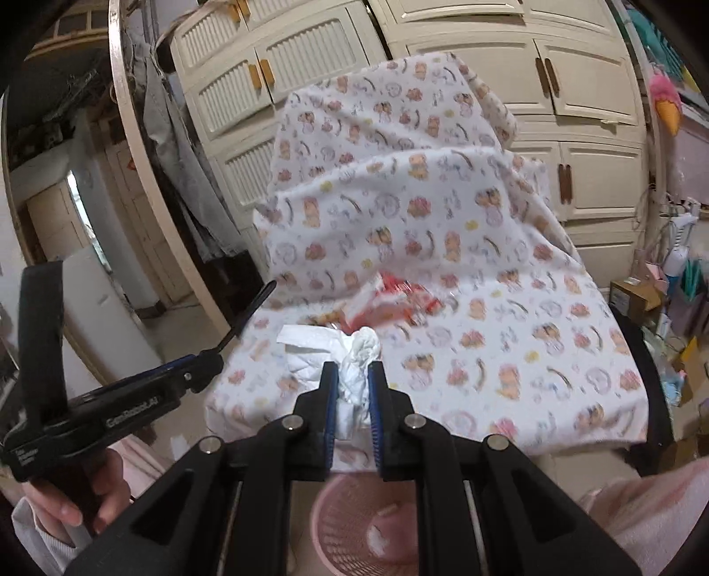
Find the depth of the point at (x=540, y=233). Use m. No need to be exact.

0.33 m

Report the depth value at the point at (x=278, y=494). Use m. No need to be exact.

0.05 m

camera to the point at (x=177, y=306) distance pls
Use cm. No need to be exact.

199 cm

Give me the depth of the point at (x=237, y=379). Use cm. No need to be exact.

37 cm

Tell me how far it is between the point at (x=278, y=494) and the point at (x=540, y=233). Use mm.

434 mm

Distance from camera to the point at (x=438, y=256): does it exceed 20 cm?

yes

